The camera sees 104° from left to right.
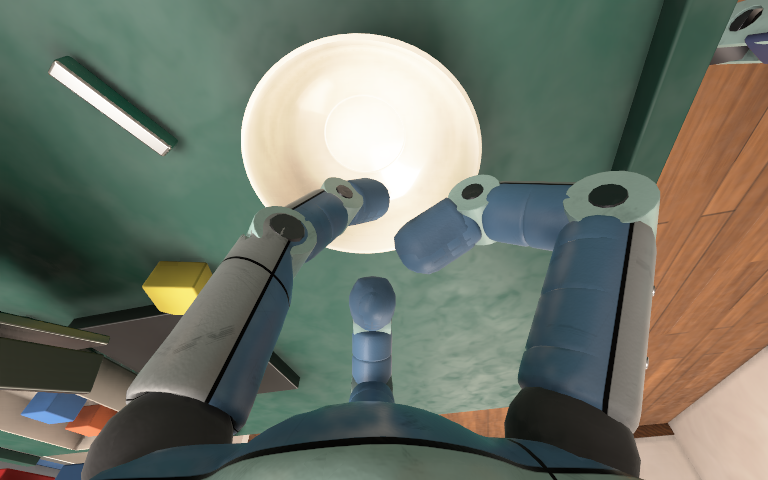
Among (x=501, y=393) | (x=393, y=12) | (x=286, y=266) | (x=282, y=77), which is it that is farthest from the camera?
(x=501, y=393)

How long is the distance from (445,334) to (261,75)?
34.2 centimetres

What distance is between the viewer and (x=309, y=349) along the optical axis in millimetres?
411

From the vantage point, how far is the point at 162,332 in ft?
1.115

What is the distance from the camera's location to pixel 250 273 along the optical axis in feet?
0.219

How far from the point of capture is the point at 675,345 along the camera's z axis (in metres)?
2.130

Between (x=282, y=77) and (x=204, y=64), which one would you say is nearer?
(x=282, y=77)

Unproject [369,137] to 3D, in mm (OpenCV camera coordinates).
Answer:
(-10, -69, 203)

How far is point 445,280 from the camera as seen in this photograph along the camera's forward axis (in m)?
0.319

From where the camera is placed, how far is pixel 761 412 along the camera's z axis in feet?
7.537

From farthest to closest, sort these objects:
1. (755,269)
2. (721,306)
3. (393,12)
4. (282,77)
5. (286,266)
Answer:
(721,306), (755,269), (393,12), (282,77), (286,266)

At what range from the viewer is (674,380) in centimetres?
255.4

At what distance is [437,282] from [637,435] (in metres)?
4.588

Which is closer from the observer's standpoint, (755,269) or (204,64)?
(204,64)

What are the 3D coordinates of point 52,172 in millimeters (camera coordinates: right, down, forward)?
(-243, -49, 222)

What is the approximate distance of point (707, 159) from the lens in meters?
1.134

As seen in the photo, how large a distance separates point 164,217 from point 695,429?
4629mm

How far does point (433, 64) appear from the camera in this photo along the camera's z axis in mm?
133

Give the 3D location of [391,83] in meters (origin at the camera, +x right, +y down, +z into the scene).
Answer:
(0.004, -0.090, 0.175)

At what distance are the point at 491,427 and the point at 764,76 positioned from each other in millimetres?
3477

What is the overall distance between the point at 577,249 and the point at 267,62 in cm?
19.0

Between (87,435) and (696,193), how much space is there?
1.987 metres
